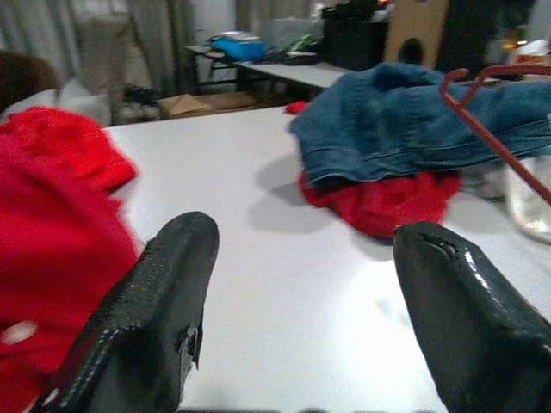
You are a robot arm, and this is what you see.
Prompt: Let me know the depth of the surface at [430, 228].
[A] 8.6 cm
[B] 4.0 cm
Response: A

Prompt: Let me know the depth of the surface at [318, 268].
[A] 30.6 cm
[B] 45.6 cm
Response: A

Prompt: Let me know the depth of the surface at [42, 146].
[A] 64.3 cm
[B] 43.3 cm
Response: B

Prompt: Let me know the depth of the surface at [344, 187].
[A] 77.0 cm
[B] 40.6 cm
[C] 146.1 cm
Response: B

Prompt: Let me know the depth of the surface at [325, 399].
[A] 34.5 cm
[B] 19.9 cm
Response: B

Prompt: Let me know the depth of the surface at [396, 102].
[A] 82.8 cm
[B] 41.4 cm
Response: B

